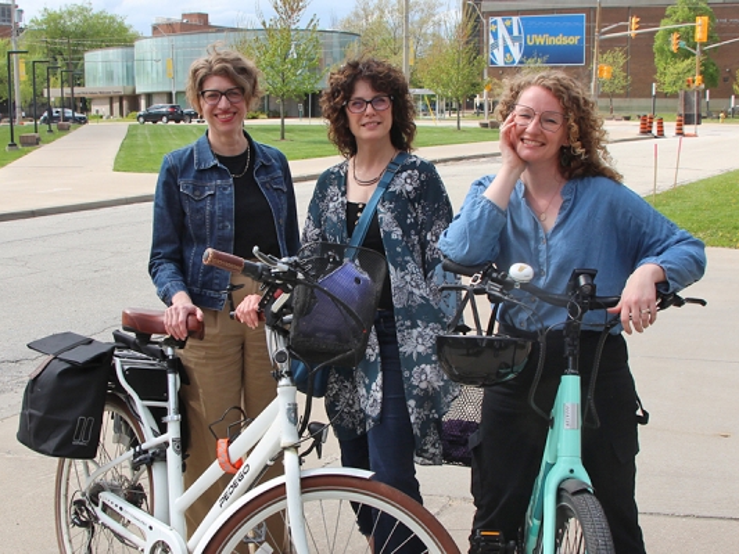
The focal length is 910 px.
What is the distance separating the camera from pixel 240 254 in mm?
3422

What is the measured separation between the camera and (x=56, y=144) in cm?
3711

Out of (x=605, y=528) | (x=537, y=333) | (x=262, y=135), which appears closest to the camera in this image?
(x=605, y=528)

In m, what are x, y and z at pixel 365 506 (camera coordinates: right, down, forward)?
(-0.01, 0.73, 2.90)

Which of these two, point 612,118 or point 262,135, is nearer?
point 262,135

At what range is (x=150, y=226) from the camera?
14.6 m

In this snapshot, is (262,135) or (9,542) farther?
(262,135)

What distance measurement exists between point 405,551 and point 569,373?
720 mm

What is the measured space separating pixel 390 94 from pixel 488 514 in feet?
4.89

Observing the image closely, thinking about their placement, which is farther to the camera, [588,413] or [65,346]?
[65,346]

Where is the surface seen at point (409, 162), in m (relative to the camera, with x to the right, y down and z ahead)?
(0.14, -0.40, 3.21)

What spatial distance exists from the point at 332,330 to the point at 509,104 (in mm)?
884

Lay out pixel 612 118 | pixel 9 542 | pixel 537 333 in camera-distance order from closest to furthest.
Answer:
1. pixel 537 333
2. pixel 9 542
3. pixel 612 118

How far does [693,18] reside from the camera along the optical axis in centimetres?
7764

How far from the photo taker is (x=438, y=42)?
5986 centimetres

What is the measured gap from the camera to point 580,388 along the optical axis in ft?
8.26

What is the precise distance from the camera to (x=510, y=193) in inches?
105

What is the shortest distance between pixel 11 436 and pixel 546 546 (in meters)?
3.81

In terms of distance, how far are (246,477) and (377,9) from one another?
80.8 m

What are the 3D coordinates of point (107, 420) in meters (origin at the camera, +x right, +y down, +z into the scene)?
(-0.98, 0.54, 3.40)

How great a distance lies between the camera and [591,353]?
2675mm

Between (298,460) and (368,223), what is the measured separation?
0.93 meters

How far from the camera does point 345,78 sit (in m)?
3.26
